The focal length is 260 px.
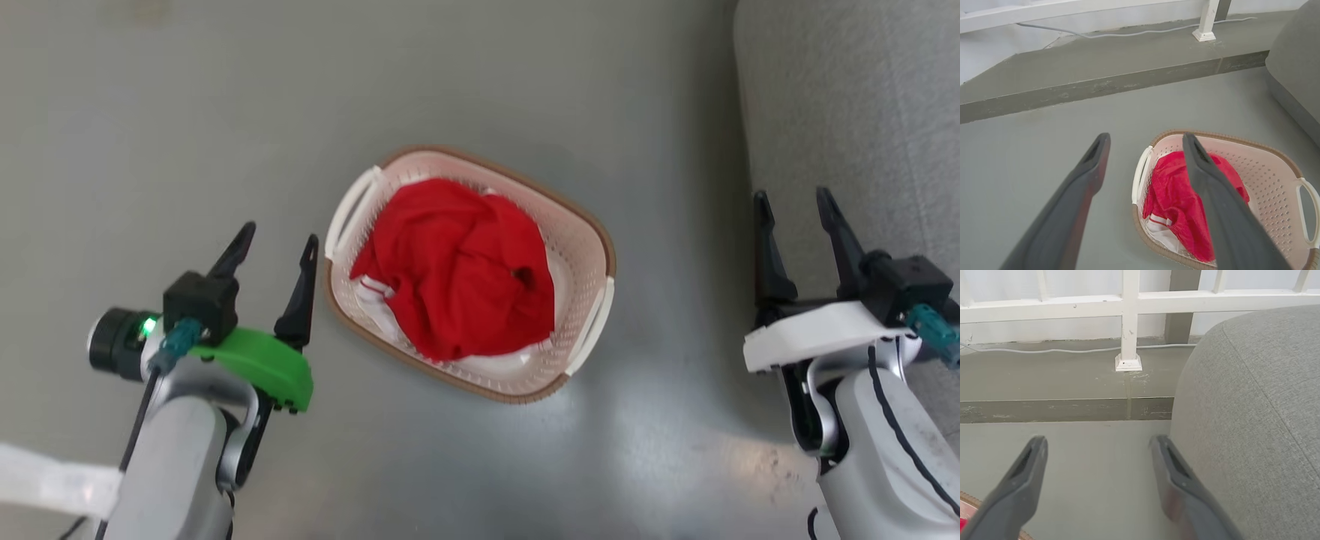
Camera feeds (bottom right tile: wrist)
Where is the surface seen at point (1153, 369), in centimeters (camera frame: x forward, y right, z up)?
(73.0, 3.3, 9.6)

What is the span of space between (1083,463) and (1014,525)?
0.503m

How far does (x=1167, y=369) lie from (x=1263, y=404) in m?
0.483

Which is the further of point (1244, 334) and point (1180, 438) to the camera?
point (1180, 438)

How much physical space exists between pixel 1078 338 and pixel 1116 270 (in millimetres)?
243

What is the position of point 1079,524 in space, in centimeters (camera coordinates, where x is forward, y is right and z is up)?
(45.1, -10.8, -21.6)

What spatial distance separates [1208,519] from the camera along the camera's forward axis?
0.073 meters

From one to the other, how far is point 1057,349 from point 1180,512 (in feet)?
2.651

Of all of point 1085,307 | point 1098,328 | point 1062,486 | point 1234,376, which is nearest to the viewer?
point 1234,376

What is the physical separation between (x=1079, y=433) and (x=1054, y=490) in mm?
163

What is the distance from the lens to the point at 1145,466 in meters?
0.561

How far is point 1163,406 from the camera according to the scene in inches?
25.67

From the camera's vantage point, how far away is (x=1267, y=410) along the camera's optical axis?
0.814 ft

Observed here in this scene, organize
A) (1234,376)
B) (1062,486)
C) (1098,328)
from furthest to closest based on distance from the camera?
(1098,328) → (1062,486) → (1234,376)

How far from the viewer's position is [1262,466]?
225 millimetres

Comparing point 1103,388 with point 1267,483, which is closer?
point 1267,483

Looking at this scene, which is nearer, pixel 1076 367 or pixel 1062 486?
pixel 1062 486

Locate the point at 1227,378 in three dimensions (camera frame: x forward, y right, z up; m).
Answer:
(0.308, 0.093, 0.028)

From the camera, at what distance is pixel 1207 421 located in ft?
1.038

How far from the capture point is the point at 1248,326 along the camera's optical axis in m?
0.344

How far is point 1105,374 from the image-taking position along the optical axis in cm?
70.1

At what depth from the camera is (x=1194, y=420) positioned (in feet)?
1.147

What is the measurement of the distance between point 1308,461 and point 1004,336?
929 mm
